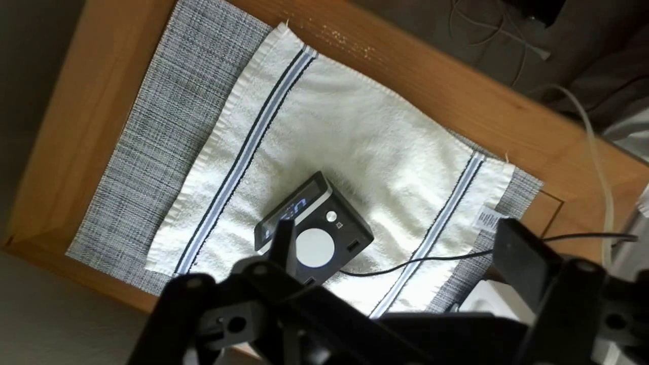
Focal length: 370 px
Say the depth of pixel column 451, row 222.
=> 42.4cm
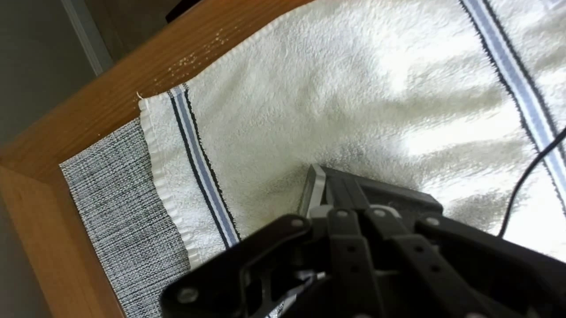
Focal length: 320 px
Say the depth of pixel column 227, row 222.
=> 26.3cm
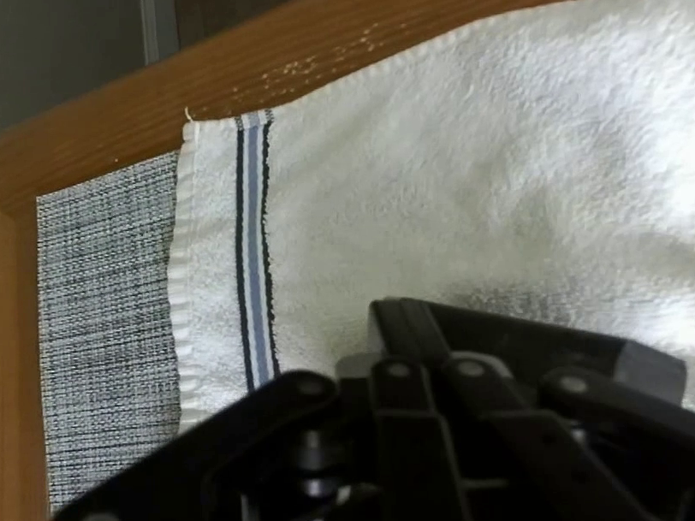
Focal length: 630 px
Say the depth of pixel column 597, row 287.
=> 21.8cm
